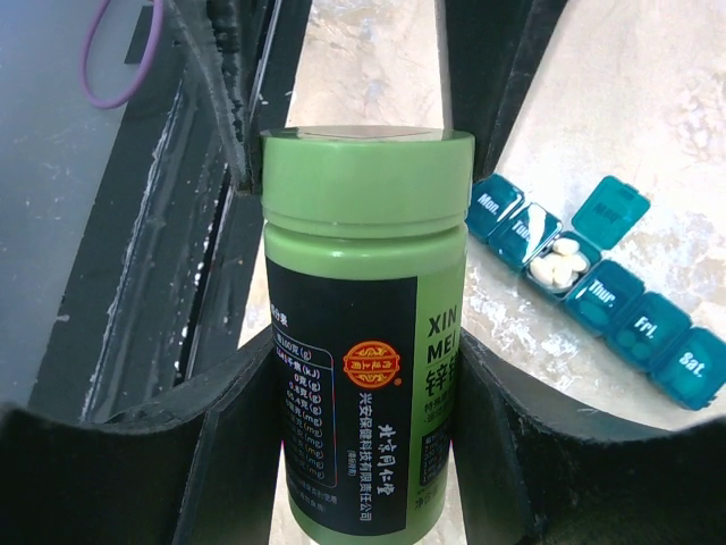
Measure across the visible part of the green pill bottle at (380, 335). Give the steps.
Physical span ~ 4.4 cm
Endpoints: (273, 334), (458, 337)
Span in pixels = sqrt((458 - 273)**2 + (337 - 334)**2) = 185 px
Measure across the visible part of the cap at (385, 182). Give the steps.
Physical span ~ 4.4 cm
Endpoints: (262, 182), (471, 182)
Span in pixels = 471 - 262 = 209 px
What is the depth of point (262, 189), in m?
0.10
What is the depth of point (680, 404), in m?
0.24
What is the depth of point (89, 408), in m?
0.31
